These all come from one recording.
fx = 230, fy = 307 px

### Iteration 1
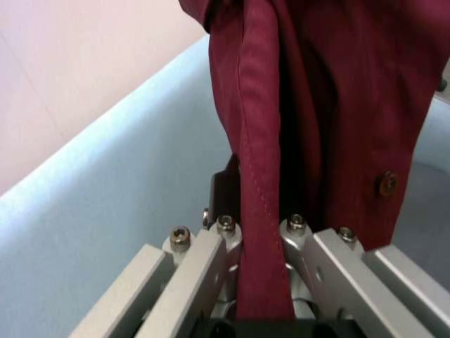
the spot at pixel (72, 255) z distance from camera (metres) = 0.473

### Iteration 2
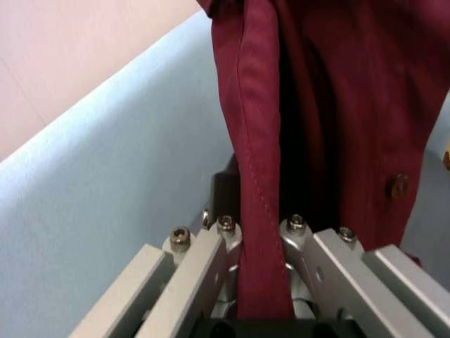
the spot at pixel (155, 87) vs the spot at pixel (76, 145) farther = spot at pixel (155, 87)
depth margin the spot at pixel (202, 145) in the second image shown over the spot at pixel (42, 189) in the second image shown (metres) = 0.301
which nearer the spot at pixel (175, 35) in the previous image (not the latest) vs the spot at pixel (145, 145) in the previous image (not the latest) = spot at pixel (145, 145) in the previous image (not the latest)
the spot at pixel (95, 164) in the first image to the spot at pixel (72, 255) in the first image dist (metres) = 0.149
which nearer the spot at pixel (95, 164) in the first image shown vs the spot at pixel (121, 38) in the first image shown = spot at pixel (95, 164) in the first image shown
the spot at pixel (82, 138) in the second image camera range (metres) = 0.481
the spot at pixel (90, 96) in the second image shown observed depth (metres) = 0.523
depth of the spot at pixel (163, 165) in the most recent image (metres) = 0.636
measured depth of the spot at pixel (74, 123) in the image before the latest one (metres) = 0.543
